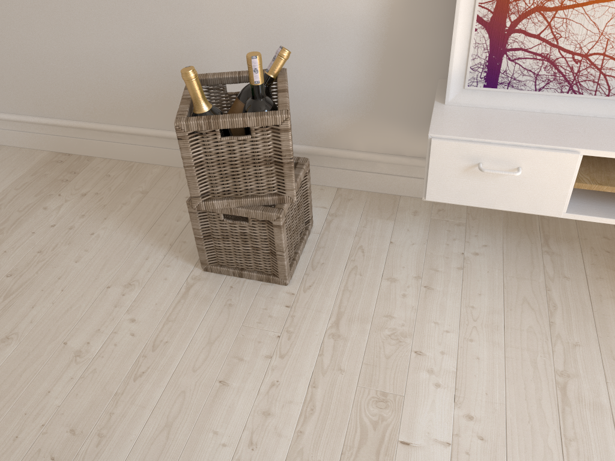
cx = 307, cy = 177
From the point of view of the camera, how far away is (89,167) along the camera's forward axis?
82.5 inches

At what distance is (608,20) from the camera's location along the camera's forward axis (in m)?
1.25

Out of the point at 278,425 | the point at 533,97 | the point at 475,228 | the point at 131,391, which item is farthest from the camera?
the point at 475,228

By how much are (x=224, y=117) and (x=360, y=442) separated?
788 millimetres

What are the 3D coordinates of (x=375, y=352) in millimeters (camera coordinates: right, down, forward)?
(170, 441, 1333)

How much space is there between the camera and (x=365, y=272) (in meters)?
1.56

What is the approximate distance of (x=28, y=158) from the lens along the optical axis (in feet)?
7.15

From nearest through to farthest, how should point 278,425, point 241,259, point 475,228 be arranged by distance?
point 278,425 < point 241,259 < point 475,228

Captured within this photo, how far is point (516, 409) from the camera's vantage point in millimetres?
1193

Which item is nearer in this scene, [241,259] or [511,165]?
[511,165]

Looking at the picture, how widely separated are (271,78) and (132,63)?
69 centimetres

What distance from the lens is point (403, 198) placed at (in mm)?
1833

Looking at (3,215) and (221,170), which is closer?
(221,170)

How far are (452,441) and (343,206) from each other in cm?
84

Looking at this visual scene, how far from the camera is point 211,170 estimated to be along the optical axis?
1.35 metres

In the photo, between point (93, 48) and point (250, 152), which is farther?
point (93, 48)

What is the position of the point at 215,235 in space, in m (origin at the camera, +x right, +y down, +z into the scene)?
(-0.26, 0.16, 1.51)

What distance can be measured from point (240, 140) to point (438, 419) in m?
0.79

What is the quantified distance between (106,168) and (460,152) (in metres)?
1.40

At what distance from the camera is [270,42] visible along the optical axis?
1.66 meters

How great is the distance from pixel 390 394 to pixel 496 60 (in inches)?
34.2

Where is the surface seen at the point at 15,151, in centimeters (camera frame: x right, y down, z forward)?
(-122, -11, 223)

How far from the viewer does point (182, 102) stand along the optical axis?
4.38ft
